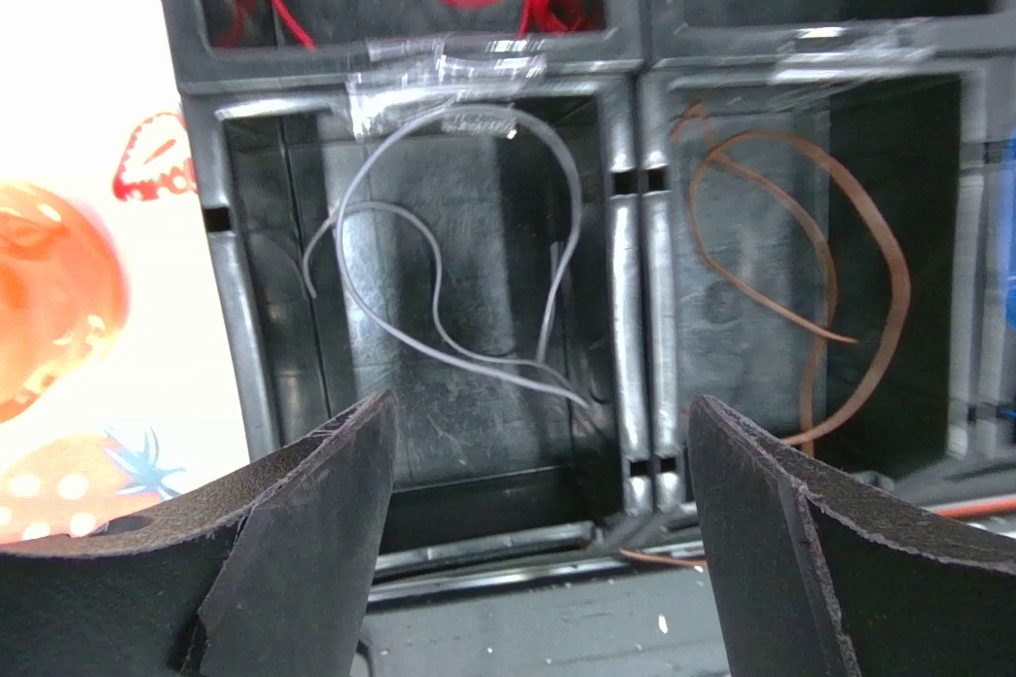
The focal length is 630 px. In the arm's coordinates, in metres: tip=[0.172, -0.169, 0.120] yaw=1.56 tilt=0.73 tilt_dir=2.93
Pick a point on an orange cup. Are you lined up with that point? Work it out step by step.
Orange cup: at (19, 284)
Spot straight below the gripper: (495, 332)
Gap right in the image ~ -0.136 m
Gap up in the image ~ 0.027 m
Image right, in the arm's axes = (cos(yaw), sin(yaw)) = (cos(1.56), sin(1.56)) = (0.011, 1.000)
Image up, in the arm's axes = (-sin(yaw), cos(yaw)) = (-1.000, 0.011)
Move = gap right * image right + gap up * image up = -0.136 * (0.011, 1.000) + 0.027 * (-1.000, 0.011) = (-0.028, -0.136) m
Target = tip + move = (0.172, -0.169) + (-0.028, -0.136) = (0.144, -0.305) m
Length of the move = sqrt((-0.028)**2 + (-0.136)**2) = 0.139 m
Lined up (within 0.02 m)? 0.139 >= 0.02, so no
